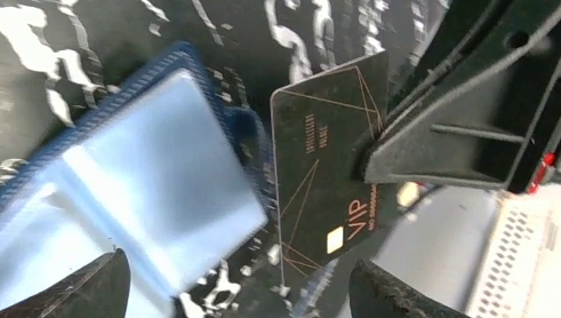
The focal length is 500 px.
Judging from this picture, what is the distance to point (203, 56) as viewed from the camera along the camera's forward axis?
0.823ft

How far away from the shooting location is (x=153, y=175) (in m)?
0.20

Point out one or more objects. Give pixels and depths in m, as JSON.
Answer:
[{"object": "dark VIP card", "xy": [329, 171], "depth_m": 0.185}]

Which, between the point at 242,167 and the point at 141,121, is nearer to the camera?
the point at 141,121

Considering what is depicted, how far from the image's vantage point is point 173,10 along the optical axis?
0.23 meters

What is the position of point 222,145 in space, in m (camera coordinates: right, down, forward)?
(-0.026, -0.005, 0.216)

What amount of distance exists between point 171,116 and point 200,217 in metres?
0.05

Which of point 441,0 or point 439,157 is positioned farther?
point 441,0

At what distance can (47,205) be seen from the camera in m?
0.17

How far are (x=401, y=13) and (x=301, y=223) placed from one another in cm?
31.1

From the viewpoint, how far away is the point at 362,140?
19.2cm

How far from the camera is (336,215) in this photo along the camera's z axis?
7.82 inches

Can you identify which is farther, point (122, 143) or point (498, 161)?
point (498, 161)

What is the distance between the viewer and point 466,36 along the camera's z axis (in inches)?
8.59

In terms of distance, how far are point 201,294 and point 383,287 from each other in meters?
0.17

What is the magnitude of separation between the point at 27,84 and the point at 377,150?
0.433 feet

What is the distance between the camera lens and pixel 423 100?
202mm

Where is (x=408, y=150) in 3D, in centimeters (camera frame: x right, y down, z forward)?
(5.0, -0.3, 20.1)
